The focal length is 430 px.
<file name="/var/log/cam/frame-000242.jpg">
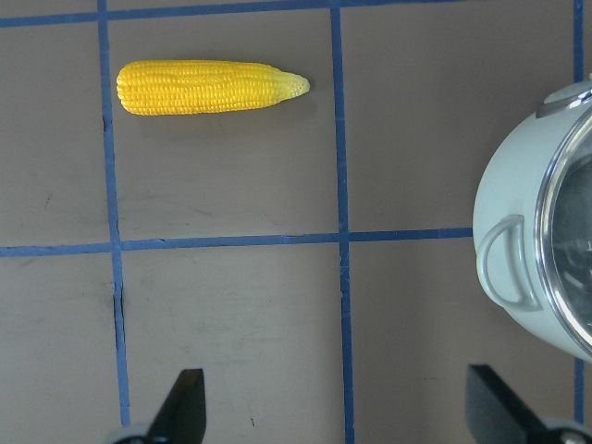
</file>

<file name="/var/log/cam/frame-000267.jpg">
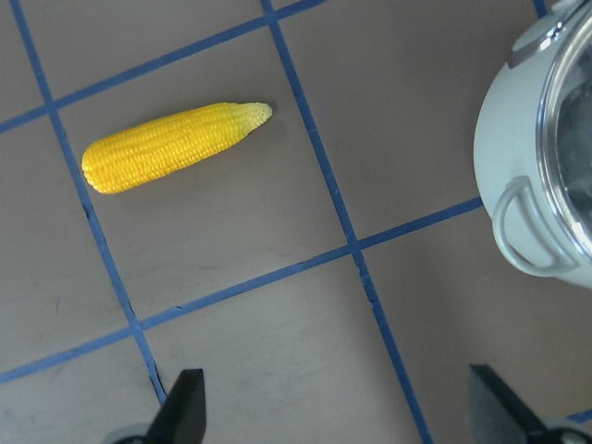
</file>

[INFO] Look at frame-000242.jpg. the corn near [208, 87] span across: 4.8 cm.
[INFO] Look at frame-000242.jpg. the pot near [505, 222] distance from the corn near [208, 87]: 28.2 cm.
